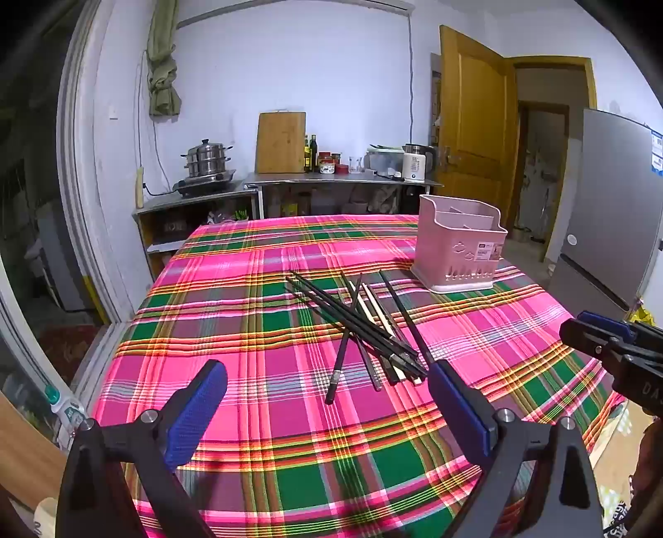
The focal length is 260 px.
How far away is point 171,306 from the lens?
33.7cm

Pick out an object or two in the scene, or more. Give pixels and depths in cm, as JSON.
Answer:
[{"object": "desk", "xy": [249, 435], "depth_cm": 19.0}, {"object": "plaid tablecloth", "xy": [232, 290], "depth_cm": 38.1}]

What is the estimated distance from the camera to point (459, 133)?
1.319 meters

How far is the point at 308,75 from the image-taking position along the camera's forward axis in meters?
1.280

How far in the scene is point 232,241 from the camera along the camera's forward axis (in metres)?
0.559

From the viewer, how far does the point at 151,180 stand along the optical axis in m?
1.218

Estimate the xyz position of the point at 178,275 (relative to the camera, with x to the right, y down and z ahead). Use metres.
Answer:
(-0.279, -0.026, 0.416)

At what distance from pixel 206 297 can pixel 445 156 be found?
65.59 inches

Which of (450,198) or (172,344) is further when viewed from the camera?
(450,198)

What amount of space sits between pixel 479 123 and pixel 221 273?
6.299ft

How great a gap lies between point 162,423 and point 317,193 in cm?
171.7

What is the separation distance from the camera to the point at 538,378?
22.5cm

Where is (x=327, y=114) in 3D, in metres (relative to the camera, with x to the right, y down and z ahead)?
(-0.007, -1.205, 1.459)

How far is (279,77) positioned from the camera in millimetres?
1254

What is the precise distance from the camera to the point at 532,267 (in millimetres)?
2156

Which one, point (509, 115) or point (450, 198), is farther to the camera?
point (509, 115)

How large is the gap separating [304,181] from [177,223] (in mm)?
807

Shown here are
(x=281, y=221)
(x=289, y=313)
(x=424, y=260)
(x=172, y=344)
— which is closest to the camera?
(x=172, y=344)
